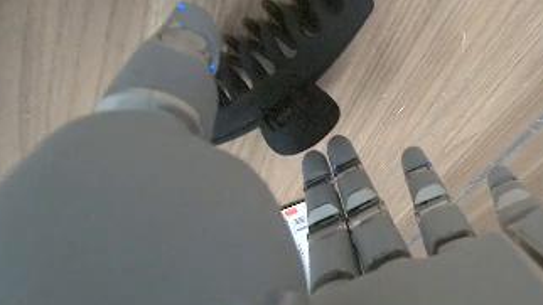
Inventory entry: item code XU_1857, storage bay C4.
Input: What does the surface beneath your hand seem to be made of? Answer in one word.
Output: Wood
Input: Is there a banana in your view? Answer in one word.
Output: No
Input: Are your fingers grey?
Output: Yes, they are grey.
Input: depth of the spot at pixel 100,46
Output: about 0.191 m
Input: What's the depth to the spot at pixel 292,103?
Output: about 0.170 m
Input: How far from the camera would you say the black toothed hair clip at pixel 289,46 is?
Output: about 0.178 m
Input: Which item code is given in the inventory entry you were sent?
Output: XU_1857
